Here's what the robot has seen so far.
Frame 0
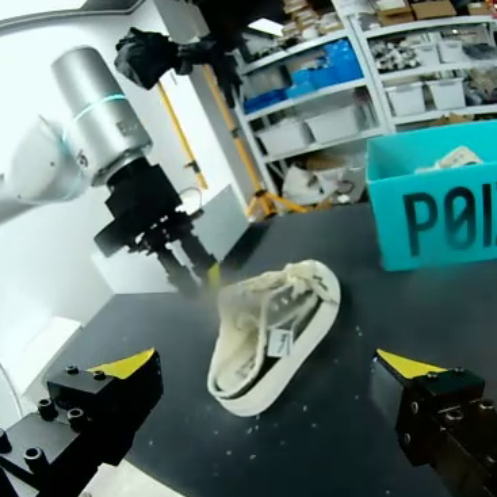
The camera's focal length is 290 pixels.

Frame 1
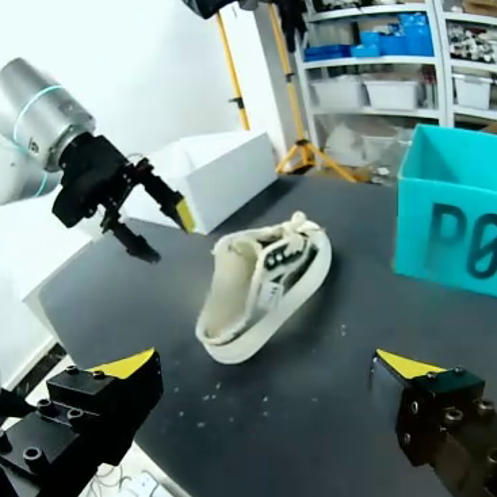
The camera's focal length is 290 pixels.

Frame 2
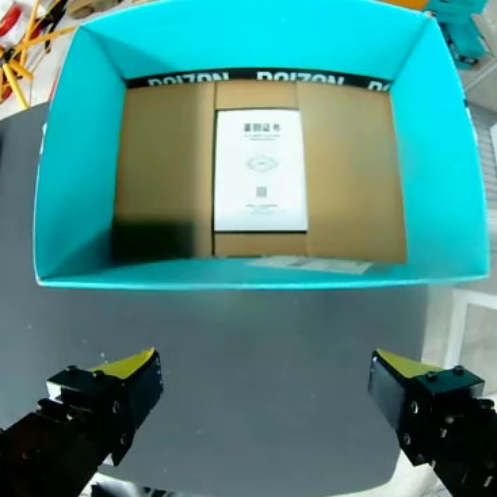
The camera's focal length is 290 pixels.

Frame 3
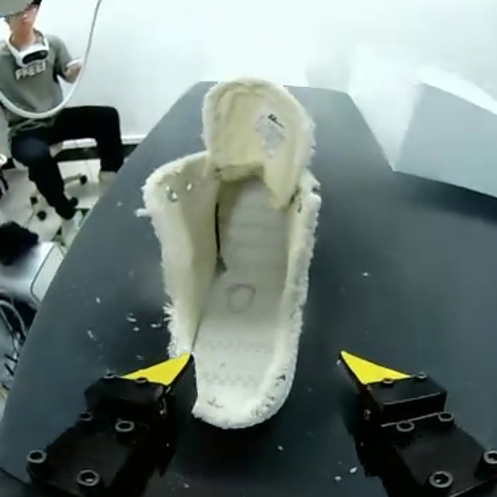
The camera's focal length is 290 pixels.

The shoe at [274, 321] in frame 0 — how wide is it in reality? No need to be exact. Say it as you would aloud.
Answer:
Fourteen centimetres.
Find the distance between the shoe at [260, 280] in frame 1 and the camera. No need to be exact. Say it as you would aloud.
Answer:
Thirty-four centimetres.
